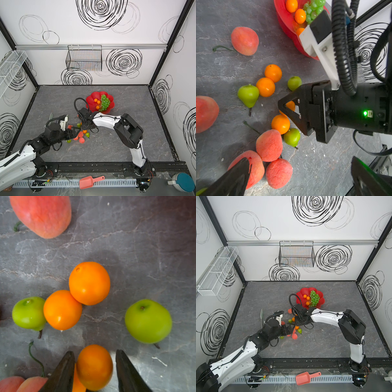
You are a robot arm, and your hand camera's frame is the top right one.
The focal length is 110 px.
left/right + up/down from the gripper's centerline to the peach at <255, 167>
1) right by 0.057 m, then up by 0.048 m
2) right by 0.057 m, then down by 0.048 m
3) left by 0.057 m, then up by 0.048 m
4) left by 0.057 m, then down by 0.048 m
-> 4
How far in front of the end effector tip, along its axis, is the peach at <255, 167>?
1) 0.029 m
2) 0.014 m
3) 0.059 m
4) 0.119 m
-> 1
